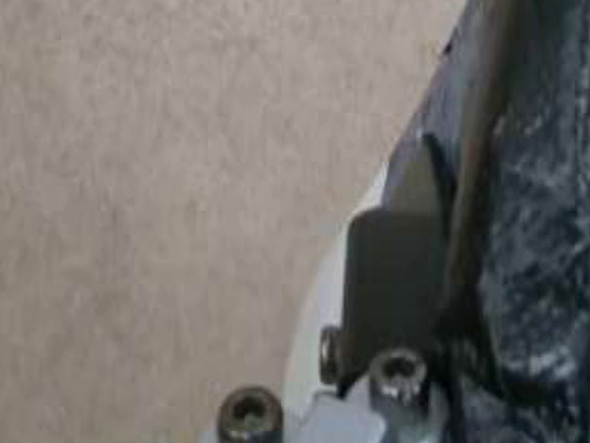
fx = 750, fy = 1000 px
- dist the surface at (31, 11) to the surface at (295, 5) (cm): 19.1
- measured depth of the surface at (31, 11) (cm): 51.2
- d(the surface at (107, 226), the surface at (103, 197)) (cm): 1.5
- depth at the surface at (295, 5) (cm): 59.2
